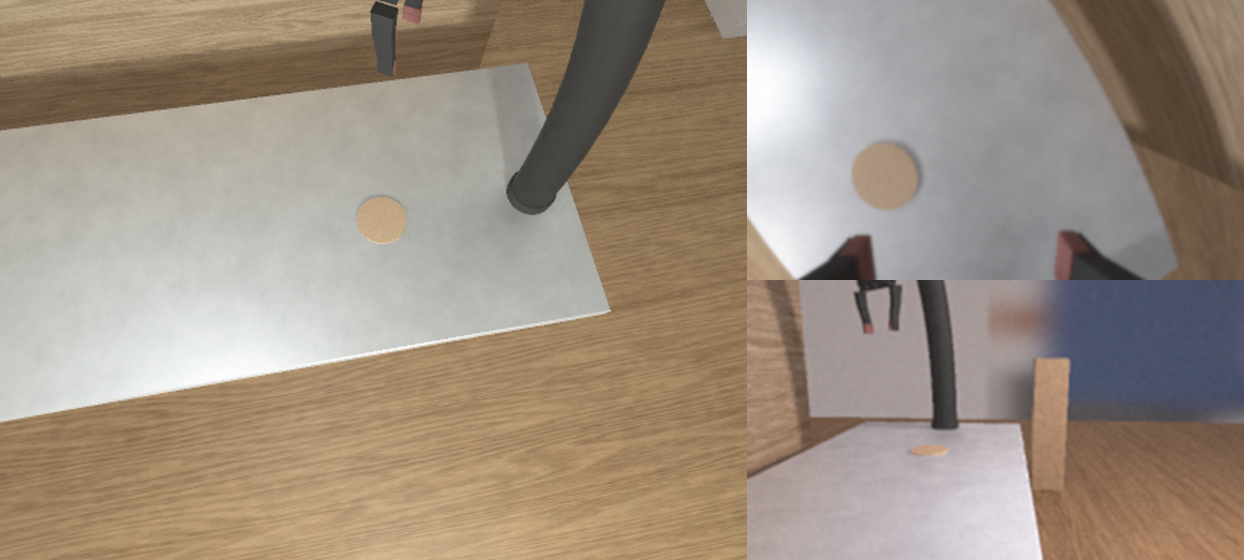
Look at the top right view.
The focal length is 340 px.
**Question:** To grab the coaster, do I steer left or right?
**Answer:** left

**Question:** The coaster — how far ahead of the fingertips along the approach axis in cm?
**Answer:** around 29.2 cm

